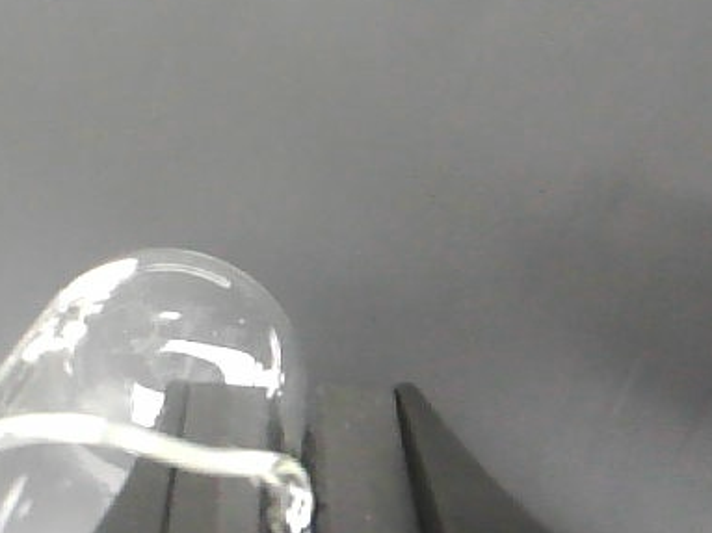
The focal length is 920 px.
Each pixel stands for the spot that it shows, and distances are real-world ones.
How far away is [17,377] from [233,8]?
15.7 centimetres

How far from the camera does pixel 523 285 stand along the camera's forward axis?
0.276 metres

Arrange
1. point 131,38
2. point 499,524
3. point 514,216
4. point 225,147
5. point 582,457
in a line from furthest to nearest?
1. point 131,38
2. point 225,147
3. point 514,216
4. point 582,457
5. point 499,524

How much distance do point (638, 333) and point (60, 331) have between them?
16.1 centimetres

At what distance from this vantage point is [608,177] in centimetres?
27.6

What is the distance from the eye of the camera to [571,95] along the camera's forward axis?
286 mm

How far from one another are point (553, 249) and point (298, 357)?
0.082 m

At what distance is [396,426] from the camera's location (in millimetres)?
102

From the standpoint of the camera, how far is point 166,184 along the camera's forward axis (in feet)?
1.074

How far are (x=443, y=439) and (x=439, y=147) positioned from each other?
204mm

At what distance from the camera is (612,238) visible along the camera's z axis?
272 mm

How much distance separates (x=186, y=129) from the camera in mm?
332

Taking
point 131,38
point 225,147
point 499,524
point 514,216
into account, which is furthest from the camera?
point 131,38

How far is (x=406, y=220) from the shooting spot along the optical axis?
292 millimetres

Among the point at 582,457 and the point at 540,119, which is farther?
the point at 540,119

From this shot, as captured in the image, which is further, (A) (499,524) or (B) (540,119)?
(B) (540,119)

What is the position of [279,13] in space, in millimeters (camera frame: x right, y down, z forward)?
(-28, -93, 333)

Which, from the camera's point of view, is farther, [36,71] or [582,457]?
[36,71]

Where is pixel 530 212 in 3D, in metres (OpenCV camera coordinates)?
(0.052, -0.016, 0.280)

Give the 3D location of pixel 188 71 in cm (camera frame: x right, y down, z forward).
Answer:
(-6.3, -7.4, 34.0)

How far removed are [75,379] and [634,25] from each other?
0.645ft

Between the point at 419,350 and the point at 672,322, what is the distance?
0.070 metres

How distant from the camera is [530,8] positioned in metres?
0.297
